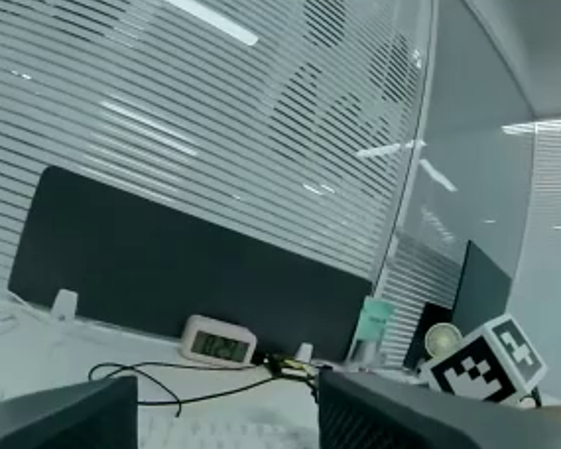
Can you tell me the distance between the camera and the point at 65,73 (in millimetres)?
430

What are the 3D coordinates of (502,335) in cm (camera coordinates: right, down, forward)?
(18.3, 8.7, 21.0)

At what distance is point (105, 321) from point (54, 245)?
0.538ft

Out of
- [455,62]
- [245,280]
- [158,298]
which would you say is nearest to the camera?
[158,298]

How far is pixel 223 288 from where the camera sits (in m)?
0.569

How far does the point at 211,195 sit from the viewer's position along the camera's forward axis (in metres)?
0.605

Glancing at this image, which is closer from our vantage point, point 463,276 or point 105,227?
point 105,227

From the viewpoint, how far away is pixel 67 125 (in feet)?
1.448

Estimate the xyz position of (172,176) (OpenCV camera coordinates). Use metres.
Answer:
(-0.212, -0.097, 0.557)

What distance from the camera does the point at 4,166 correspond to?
0.383 metres

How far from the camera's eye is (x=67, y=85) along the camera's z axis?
1.425ft

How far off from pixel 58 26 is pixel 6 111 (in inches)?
7.55

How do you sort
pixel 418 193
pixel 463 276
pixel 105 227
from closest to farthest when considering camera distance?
pixel 105 227 → pixel 463 276 → pixel 418 193

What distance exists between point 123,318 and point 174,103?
43.0cm

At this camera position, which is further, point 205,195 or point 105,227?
point 205,195

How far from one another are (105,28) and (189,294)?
553 mm

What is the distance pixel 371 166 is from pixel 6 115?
0.882 metres

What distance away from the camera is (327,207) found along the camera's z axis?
77.5 cm

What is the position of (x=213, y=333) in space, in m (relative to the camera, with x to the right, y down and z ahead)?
(-0.120, 0.201, 0.513)

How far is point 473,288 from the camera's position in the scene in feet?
2.994

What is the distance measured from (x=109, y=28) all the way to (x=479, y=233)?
151.0cm

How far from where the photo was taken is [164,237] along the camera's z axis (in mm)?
500
